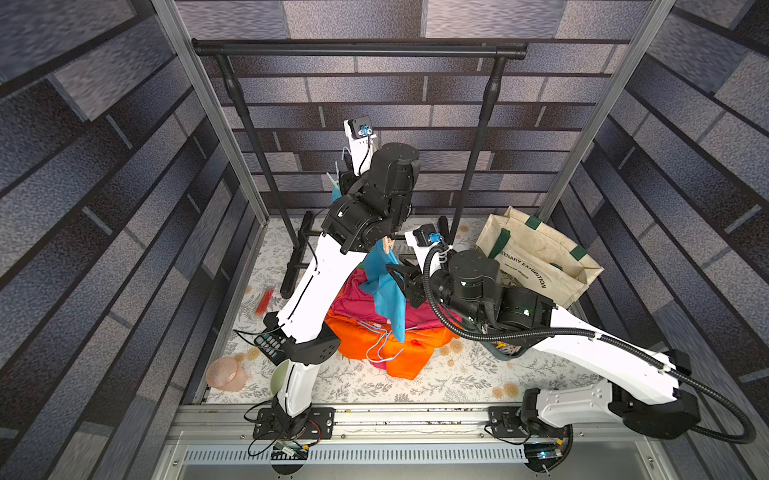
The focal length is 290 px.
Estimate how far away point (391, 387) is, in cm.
81.8
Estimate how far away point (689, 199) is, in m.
0.648
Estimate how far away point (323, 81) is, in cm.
86.1
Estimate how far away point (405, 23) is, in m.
0.760
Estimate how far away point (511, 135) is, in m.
1.002
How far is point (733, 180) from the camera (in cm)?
56.4
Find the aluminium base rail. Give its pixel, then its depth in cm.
(377, 435), 74.6 cm
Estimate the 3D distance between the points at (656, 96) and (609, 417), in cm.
77.2
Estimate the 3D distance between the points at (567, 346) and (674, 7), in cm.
87.8
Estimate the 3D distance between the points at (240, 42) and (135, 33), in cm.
22.0
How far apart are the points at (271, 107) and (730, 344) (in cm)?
127.2
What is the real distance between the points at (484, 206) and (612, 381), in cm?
90.2
